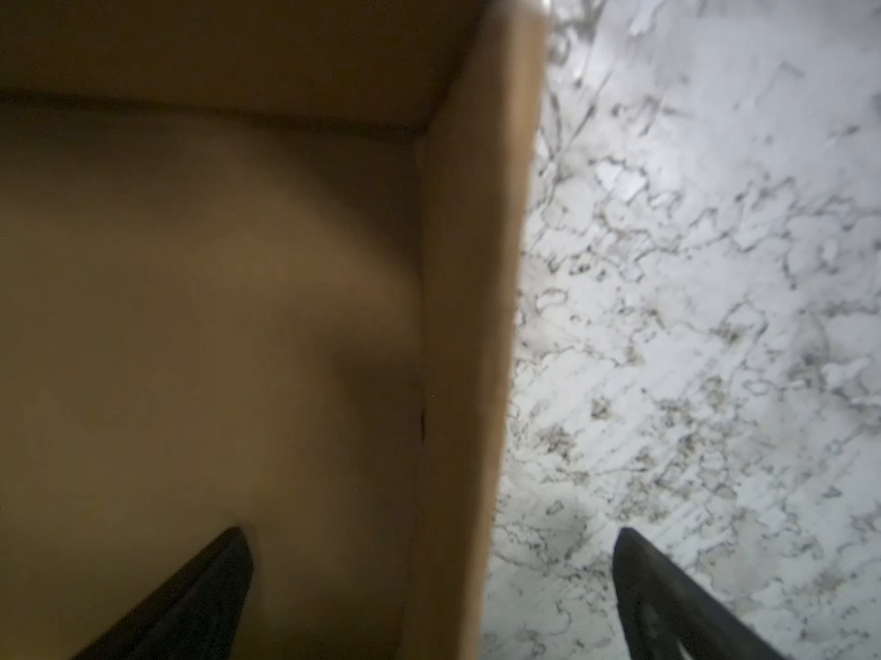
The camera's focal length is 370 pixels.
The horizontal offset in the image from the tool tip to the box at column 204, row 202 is 1.7 inches left.
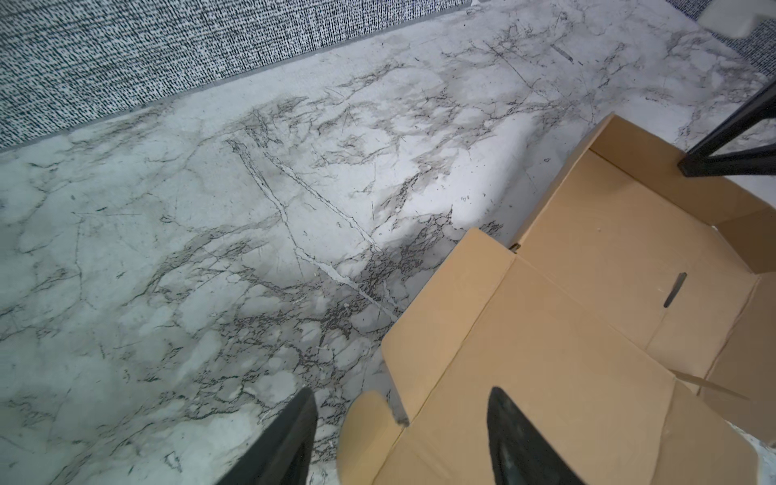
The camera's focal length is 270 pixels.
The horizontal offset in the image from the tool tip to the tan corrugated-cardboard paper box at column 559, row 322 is 5.5 inches right.
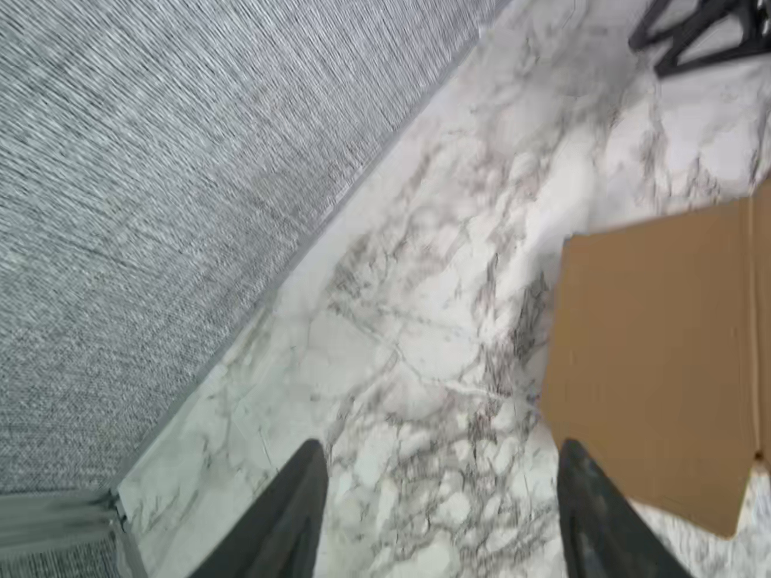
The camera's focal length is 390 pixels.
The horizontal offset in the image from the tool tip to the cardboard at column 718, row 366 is 6.3 inches right.
